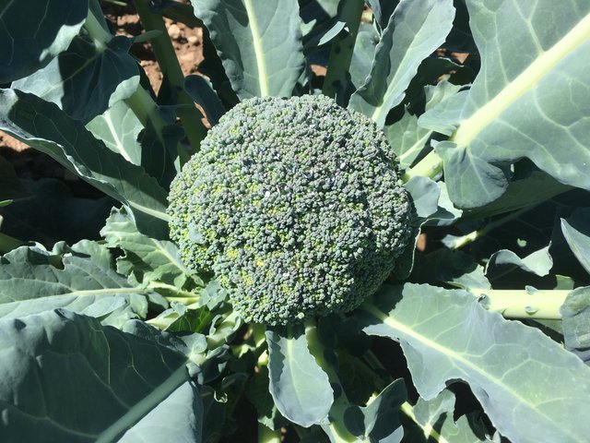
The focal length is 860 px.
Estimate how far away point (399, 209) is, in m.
0.558
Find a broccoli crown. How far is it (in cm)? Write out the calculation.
Location: (292, 209)
Endpoints: (171, 194), (408, 221)
Apparent size = √((408 - 171)² + (221 - 194)²) = 239 px
Real size ≈ 15.5 cm
Distance from the camera = focal length · real size / apparent size = 860 · 15.5 / 239 = 55.8 cm
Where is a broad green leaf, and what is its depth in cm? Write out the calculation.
Location: (86, 77)
Endpoints: (12, 87), (136, 64)
Apparent size = √((136 - 12)² + (87 - 64)²) = 126 px
Real size ≈ 8.7 cm
Distance from the camera = focal length · real size / apparent size = 860 · 8.7 / 126 = 59.4 cm
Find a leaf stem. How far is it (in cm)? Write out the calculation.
Location: (523, 302)
Endpoints: (467, 290), (561, 305)
Apparent size = √((561 - 467)² + (305 - 290)²) = 95 px
Real size ≈ 6.3 cm
Distance from the camera = focal length · real size / apparent size = 860 · 6.3 / 95 = 57.0 cm
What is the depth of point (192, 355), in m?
0.560
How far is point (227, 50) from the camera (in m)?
0.590
